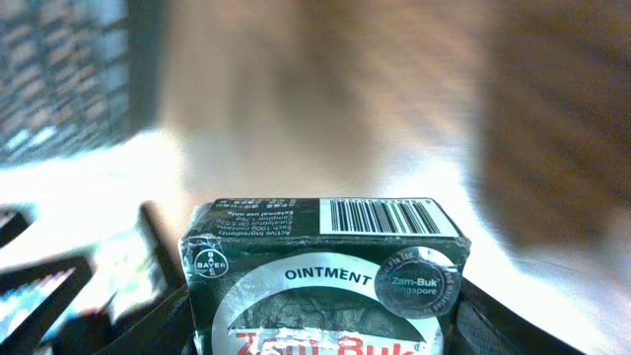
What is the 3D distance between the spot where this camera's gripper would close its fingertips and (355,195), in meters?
0.082

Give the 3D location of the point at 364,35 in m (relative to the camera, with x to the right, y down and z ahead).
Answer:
(0.023, -0.064, 0.144)

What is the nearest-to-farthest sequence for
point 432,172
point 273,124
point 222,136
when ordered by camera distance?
point 432,172 < point 273,124 < point 222,136

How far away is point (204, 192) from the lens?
335mm

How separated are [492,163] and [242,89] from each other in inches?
6.99

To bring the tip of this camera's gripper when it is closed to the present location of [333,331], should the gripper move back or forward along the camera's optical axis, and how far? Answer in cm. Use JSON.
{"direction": "back", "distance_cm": 2.3}

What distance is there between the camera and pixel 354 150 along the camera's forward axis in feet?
0.535

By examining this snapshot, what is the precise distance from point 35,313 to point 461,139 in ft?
0.714

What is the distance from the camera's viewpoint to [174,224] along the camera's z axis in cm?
45.0

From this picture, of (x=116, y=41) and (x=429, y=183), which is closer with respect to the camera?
(x=429, y=183)

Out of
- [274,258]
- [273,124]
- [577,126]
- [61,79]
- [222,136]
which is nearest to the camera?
[274,258]

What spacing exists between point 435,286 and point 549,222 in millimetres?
64

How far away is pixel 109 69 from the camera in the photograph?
33.1 cm

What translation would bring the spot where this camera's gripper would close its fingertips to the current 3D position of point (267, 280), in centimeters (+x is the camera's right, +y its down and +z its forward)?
(-0.9, -1.3, -2.6)

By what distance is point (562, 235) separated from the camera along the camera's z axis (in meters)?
0.102

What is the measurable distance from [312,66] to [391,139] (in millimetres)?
64

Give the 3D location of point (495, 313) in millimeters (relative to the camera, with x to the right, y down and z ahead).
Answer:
(37, 28, 64)

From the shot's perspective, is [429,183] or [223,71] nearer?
[429,183]

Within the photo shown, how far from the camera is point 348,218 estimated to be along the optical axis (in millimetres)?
73

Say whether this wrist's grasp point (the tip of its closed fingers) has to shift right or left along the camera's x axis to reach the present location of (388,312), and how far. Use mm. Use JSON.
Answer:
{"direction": "right", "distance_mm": 17}

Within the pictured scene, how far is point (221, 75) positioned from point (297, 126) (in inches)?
3.94

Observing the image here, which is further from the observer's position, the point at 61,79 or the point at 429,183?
the point at 61,79

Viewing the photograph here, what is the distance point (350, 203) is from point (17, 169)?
17.08 inches

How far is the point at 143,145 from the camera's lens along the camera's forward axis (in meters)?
0.489

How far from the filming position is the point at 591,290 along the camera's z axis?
0.099 meters

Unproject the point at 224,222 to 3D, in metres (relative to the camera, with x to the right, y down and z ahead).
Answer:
(-0.020, 0.010, 0.072)

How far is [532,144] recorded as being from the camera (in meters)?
0.103
